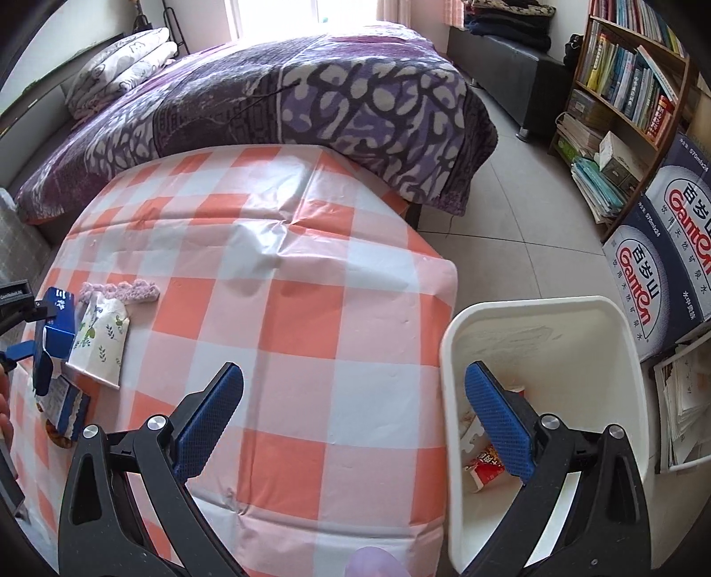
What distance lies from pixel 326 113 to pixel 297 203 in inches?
7.03

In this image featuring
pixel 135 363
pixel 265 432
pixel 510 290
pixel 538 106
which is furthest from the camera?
pixel 538 106

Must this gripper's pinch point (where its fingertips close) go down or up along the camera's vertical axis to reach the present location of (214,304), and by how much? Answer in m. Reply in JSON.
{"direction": "up", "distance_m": 0.025}

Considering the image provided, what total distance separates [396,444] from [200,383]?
0.144 meters

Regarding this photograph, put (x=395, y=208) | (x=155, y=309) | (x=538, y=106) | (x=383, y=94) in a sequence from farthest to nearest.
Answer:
(x=538, y=106) → (x=395, y=208) → (x=383, y=94) → (x=155, y=309)

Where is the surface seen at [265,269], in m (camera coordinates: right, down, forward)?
(-0.071, -0.017, 0.209)

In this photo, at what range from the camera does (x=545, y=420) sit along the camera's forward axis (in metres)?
0.063

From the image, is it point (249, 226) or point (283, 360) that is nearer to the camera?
point (283, 360)

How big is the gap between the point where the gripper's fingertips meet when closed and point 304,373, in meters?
0.060

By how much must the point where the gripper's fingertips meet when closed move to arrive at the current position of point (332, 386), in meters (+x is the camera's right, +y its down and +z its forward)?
(-0.016, 0.026, 0.041)

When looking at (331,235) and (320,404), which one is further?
(331,235)

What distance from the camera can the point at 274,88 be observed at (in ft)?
1.022

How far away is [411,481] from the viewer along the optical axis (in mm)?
137

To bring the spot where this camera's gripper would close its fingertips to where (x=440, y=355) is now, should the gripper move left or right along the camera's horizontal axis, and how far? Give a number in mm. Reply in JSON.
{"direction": "right", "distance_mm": 57}

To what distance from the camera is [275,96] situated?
31.8 centimetres

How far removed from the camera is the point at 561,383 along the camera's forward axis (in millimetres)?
272

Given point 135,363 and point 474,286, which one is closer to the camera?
point 135,363

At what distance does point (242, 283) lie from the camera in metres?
0.208

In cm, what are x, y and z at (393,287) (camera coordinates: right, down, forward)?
(2.9, -0.2, 20.7)

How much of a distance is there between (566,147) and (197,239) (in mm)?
1135

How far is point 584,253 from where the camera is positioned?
21.71 inches

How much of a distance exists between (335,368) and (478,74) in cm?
167.3

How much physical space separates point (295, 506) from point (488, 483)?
333 mm

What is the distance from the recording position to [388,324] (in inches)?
7.54

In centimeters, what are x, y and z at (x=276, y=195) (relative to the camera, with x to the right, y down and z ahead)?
(-8.3, -9.8, 26.5)

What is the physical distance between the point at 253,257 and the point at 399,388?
6.01 inches

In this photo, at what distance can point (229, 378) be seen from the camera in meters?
0.095
